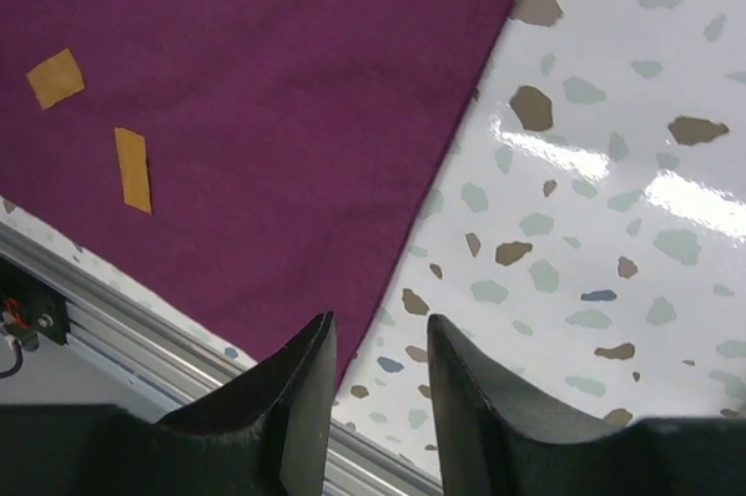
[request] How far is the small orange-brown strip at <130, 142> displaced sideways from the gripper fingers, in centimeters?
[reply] Left: 16.5 centimeters.
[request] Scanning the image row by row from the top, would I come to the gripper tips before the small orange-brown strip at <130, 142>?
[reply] No.
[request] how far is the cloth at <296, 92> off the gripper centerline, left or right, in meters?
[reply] Left: 0.044 meters.
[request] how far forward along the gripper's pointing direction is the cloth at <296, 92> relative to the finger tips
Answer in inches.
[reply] About 5.6 inches.
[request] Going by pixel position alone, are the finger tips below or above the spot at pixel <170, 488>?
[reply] Above.
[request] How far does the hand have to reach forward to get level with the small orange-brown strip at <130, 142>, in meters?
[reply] About 0.183 meters.
